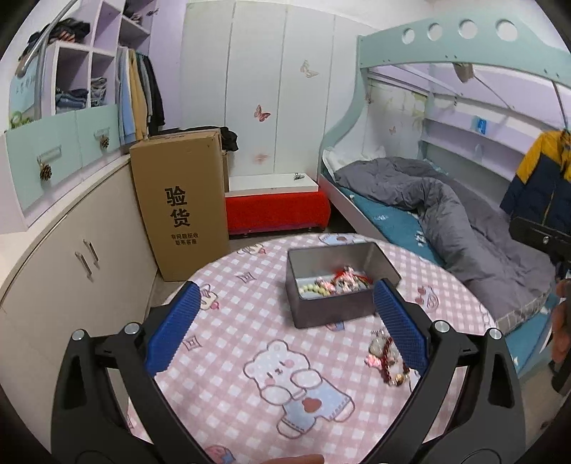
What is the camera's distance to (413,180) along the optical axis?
120.0 cm

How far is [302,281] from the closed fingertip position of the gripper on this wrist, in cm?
22.4

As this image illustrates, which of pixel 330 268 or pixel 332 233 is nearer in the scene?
pixel 330 268

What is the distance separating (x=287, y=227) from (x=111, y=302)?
4.130 ft

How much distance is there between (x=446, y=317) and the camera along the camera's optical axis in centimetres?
26.5

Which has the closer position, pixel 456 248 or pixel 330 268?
pixel 330 268

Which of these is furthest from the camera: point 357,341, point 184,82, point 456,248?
point 184,82

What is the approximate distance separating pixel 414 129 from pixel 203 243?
2.148m

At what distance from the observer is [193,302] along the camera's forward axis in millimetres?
103

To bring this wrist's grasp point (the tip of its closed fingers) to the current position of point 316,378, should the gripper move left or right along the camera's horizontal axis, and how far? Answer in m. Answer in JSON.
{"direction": "right", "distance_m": 0.034}

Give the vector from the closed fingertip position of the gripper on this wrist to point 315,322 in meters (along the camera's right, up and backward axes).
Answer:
(0.037, -0.098, -0.134)

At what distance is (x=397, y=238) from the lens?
0.978 meters

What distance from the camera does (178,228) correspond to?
1050 mm

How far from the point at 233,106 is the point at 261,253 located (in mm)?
1410

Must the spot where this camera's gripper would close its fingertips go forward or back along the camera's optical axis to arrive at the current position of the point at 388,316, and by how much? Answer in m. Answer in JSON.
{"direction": "back", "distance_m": 0.040}

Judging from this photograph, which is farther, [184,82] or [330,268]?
[184,82]

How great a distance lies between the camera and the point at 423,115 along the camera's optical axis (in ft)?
5.805

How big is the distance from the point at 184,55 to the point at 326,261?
66.06 inches

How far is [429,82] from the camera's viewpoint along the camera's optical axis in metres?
1.548

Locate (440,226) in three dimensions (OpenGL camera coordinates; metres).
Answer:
(0.695, -0.029, -0.828)

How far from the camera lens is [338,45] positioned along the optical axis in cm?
131.9

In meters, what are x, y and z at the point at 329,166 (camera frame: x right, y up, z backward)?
(0.328, 0.417, -1.655)

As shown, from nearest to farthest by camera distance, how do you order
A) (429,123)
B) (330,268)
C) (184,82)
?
(330,268) < (184,82) < (429,123)

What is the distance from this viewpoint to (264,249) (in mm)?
414

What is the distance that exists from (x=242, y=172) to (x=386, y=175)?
3.593 feet

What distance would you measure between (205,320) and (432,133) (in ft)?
7.880

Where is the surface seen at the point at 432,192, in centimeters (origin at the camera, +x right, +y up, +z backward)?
(80.3, 15.4, -102.1)
